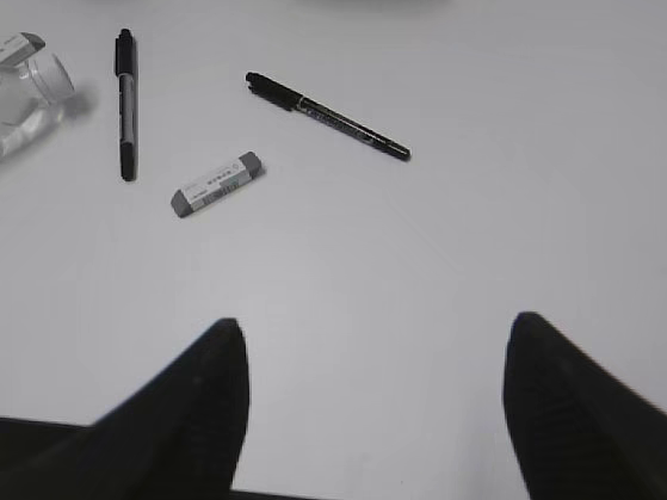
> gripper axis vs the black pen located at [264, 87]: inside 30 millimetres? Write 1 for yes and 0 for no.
0
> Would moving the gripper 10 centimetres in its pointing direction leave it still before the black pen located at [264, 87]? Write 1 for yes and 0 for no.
1
